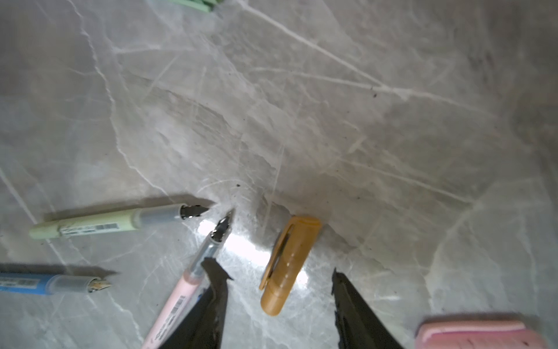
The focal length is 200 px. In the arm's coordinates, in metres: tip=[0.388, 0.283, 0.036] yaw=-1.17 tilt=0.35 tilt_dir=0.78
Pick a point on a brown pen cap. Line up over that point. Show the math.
Brown pen cap: pixel (288, 262)
Where the gripper would land: (279, 269)
Offset right in the image ≈ 0.005 m
Offset up in the image ≈ 0.003 m
Image right, in the arm's axes = (cos(yaw), sin(yaw)) = (cos(-1.17), sin(-1.17)) = (0.390, -0.921)
Image up, in the arm's axes = (-sin(yaw), cos(yaw)) = (0.921, 0.390)
Move = offset right × image right + offset up × image up = 0.005 × (0.390, -0.921) + 0.003 × (0.921, 0.390) = (0.005, -0.003) m
Goal = tip + move = (0.388, 0.283) + (0.005, -0.003) = (0.393, 0.280) m
Distance to move = √(0.005² + (-0.003)²) = 0.006 m
Lined up before moving (within 0.02 m)? 0.006 < 0.02, so yes
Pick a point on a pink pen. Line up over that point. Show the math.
Pink pen: pixel (193, 272)
Where the gripper would land: (279, 269)
Offset right in the image ≈ -0.052 m
Offset up in the image ≈ -0.008 m
Image right, in the arm's axes = (cos(yaw), sin(yaw)) = (cos(-1.17), sin(-1.17)) = (0.390, -0.921)
Image up, in the arm's axes = (-sin(yaw), cos(yaw)) = (0.921, 0.390)
Move = offset right × image right + offset up × image up = -0.052 × (0.390, -0.921) + (-0.008) × (0.921, 0.390) = (-0.028, 0.045) m
Goal = tip + move = (0.388, 0.283) + (-0.028, 0.045) = (0.360, 0.328) m
Distance to move = √((-0.028)² + 0.045²) = 0.053 m
Lined up before moving (within 0.02 m)? 0.053 ≥ 0.02, so no
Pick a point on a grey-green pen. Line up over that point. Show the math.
Grey-green pen: pixel (99, 225)
Where the gripper would land: (279, 269)
Offset right in the image ≈ -0.109 m
Offset up in the image ≈ 0.018 m
Image right, in the arm's axes = (cos(yaw), sin(yaw)) = (cos(-1.17), sin(-1.17)) = (0.390, -0.921)
Image up, in the arm's axes = (-sin(yaw), cos(yaw)) = (0.921, 0.390)
Move = offset right × image right + offset up × image up = -0.109 × (0.390, -0.921) + 0.018 × (0.921, 0.390) = (-0.026, 0.107) m
Goal = tip + move = (0.388, 0.283) + (-0.026, 0.107) = (0.362, 0.390) m
Distance to move = √((-0.026)² + 0.107²) = 0.110 m
Lined up before moving (within 0.02 m)? 0.110 ≥ 0.02, so no
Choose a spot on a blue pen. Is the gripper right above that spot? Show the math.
Blue pen: pixel (45, 284)
Where the gripper would land: (279, 269)
Offset right in the image ≈ -0.159 m
Offset up in the image ≈ -0.025 m
Image right, in the arm's axes = (cos(yaw), sin(yaw)) = (cos(-1.17), sin(-1.17)) = (0.390, -0.921)
Image up, in the arm's axes = (-sin(yaw), cos(yaw)) = (0.921, 0.390)
Move = offset right × image right + offset up × image up = -0.159 × (0.390, -0.921) + (-0.025) × (0.921, 0.390) = (-0.085, 0.137) m
Goal = tip + move = (0.388, 0.283) + (-0.085, 0.137) = (0.303, 0.420) m
Distance to move = √((-0.085)² + 0.137²) = 0.161 m
Lined up (within 0.02 m)? 0.161 ≥ 0.02, so no
